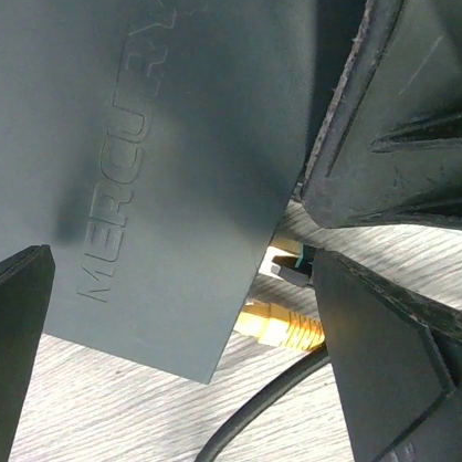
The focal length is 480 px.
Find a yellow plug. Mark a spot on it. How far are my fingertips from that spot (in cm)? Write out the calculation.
Where the fingertips would meet: at (179, 256), depth ~ 14.9 cm
Yellow plug: at (282, 328), depth ~ 17.4 cm
Forward = object depth - fingertip depth = 17.4 - 14.9 = 2.5 cm
Right of the fingertips ~ 3.7 cm
Down from the fingertips ~ 3.0 cm
Distance = sqrt(forward**2 + right**2 + down**2) = sqrt(2.5**2 + 3.7**2 + 3.0**2) = 5.4 cm
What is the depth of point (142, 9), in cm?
11.8
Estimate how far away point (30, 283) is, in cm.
12.8
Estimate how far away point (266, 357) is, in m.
0.20
